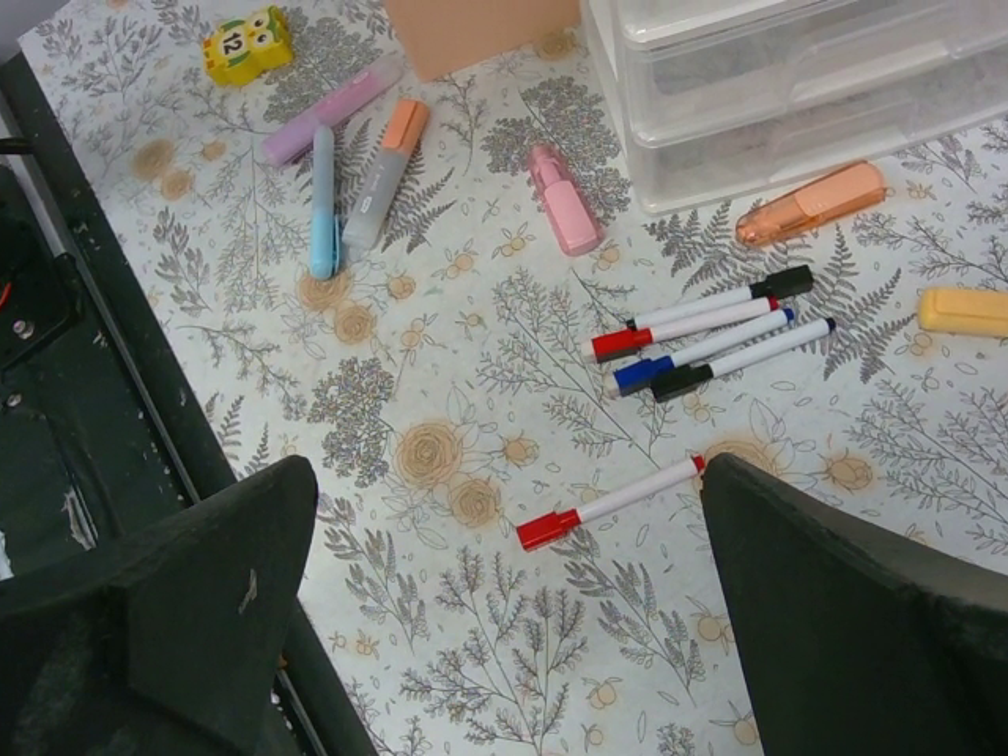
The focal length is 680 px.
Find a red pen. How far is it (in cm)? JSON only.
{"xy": [541, 531], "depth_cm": 36.0}
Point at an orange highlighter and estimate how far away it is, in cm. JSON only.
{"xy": [846, 189], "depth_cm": 38.8}
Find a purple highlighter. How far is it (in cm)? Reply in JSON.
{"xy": [340, 103], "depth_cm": 50.0}
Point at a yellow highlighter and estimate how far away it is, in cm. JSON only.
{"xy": [958, 311], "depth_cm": 34.5}
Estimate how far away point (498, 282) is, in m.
0.432
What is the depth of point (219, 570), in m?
0.101
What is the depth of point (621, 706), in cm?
33.2
